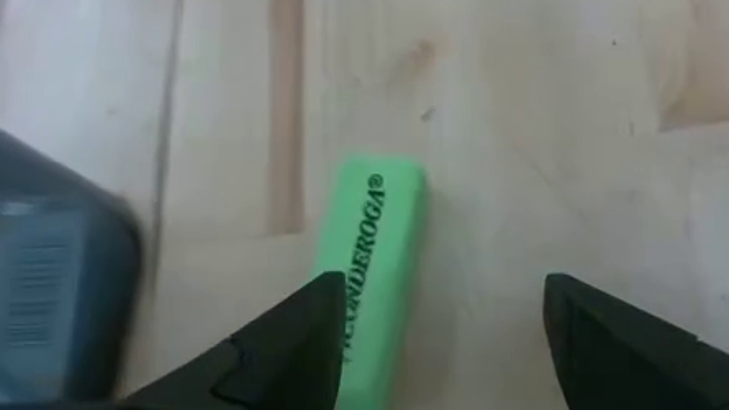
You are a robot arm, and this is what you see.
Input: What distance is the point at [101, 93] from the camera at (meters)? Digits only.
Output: 0.176
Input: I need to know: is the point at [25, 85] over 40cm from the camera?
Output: No
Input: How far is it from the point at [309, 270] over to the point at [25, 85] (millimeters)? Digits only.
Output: 129
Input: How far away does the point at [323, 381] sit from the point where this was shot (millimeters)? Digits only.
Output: 88
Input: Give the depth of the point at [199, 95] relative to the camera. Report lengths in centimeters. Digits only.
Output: 16.3
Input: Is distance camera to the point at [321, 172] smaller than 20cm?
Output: Yes
